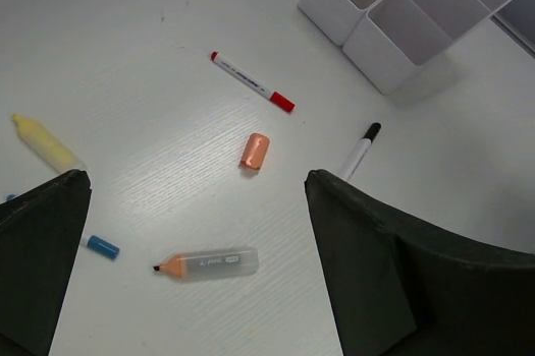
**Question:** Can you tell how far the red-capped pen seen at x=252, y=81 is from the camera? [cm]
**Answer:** Roughly 49.6 cm from the viewpoint.

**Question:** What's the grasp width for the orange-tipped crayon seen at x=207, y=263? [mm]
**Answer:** I'd say 27 mm.

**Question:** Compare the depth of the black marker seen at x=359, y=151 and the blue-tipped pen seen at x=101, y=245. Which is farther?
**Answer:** Looks like the black marker.

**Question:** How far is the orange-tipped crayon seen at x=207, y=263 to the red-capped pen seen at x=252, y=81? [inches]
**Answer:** Roughly 9.0 in in a straight line.

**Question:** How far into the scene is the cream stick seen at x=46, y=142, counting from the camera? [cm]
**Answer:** About 41.4 cm.

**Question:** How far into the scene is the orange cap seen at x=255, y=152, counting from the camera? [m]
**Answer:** About 0.442 m.

